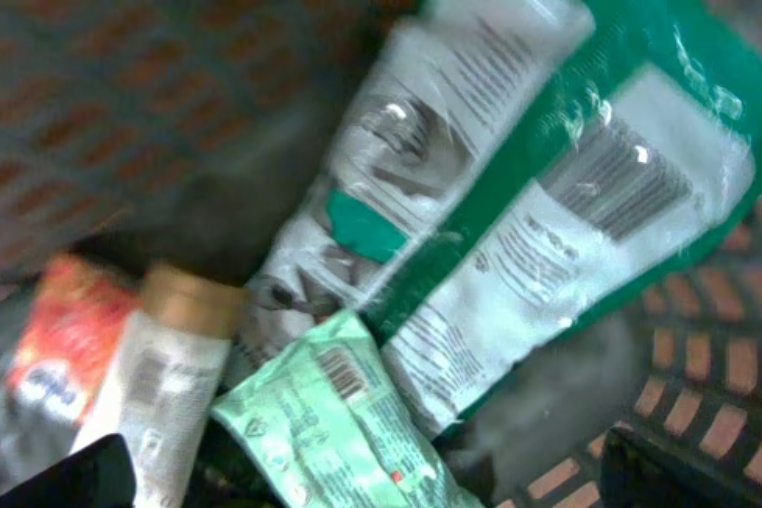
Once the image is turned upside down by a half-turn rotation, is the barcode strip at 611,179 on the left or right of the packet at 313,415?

left

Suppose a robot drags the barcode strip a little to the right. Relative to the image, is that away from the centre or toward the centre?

away from the centre

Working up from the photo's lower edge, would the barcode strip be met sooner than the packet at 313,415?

no

